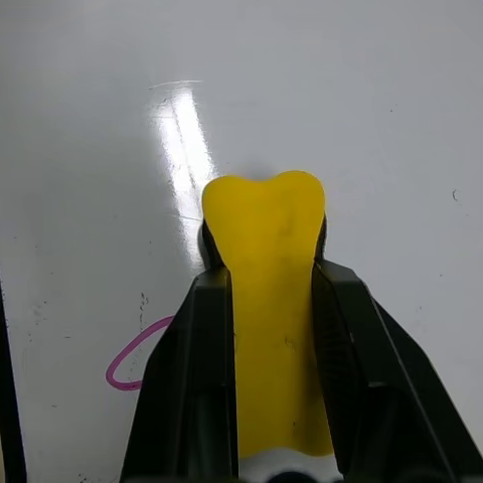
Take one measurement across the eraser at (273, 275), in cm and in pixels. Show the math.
Physical size ≈ 6.4 cm
Opposite edges: (260, 180), (298, 450)
Size in the image = √((298 − 260)² + (450 − 180)²) = 273 px
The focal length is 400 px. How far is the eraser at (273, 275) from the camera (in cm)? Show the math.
Depth = focal length × physical size ÷ size in the image = 400 × 6.4 ÷ 273 = 9.4 cm
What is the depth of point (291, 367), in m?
0.091
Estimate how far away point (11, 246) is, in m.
0.107
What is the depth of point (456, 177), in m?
0.138
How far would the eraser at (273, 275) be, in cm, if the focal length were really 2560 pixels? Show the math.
Depth = focal length × physical size ÷ size in the image = 2560 × 6.4 ÷ 273 = 60.0 cm
